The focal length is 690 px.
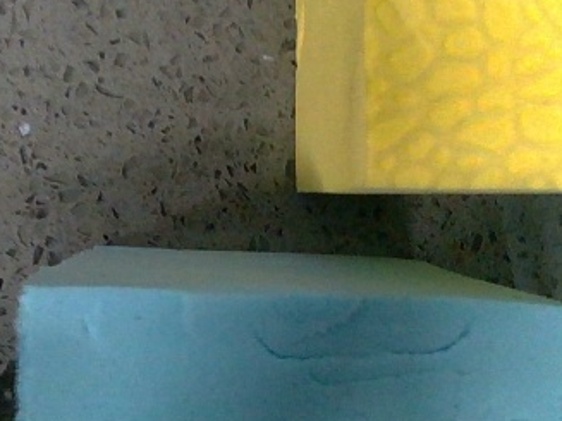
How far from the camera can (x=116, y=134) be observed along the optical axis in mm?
125

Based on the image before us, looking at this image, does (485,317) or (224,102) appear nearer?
(485,317)

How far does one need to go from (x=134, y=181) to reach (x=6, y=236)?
2.6cm

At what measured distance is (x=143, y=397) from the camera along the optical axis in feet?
0.231

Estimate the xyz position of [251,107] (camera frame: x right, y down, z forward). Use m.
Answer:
(-0.006, -0.019, 0.127)

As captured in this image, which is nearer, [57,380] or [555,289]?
[57,380]

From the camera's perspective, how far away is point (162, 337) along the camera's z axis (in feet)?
0.232

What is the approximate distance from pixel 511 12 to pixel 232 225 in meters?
0.070

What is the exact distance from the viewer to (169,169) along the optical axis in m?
0.126

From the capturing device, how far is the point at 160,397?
0.071 meters

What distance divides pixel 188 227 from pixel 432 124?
67 mm

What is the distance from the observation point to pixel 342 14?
3.19 inches

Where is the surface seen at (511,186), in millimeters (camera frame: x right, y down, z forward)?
(22, -2, 69)

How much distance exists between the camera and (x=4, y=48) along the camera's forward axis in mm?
122

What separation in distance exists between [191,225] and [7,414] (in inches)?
2.22

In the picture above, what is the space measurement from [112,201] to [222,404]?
6.3 cm

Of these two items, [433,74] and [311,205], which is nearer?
[433,74]

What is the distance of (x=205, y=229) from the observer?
0.416 ft

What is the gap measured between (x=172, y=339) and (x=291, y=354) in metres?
0.013

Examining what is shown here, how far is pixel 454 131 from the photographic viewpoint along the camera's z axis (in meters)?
0.068

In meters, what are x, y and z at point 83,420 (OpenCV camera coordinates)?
(-0.021, 0.022, 0.070)
